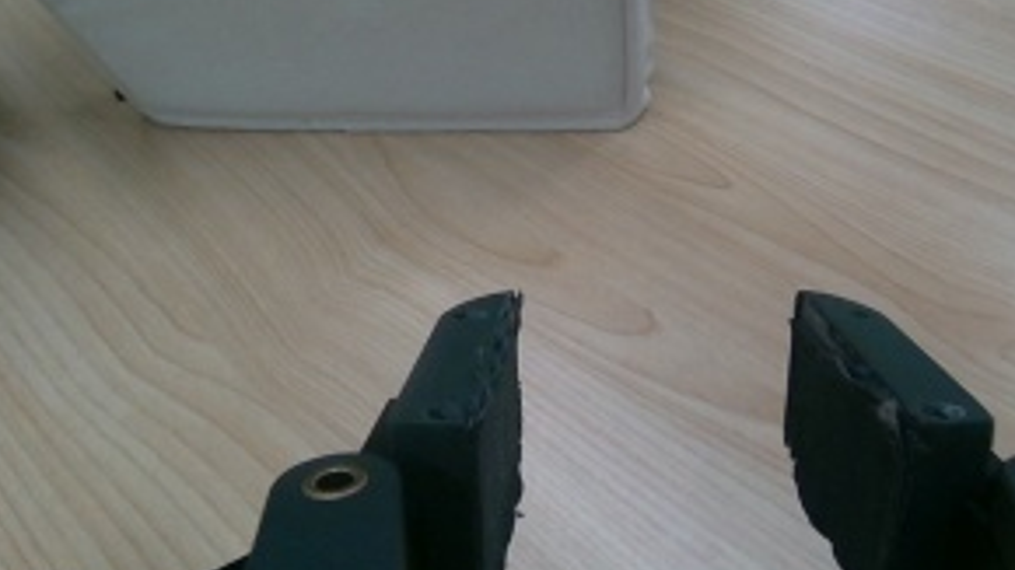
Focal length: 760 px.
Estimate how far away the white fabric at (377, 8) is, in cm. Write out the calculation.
Physical size: about 21.3 cm
Endpoints: (50, 8), (649, 8)
Size in pixels = 649 - 50 = 599 px
Distance = focal length * physical size / size in pixels = 760 * 21.3 / 599 = 27.0 cm
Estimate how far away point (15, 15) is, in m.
0.380
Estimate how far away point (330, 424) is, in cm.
21.7
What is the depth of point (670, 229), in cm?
25.2
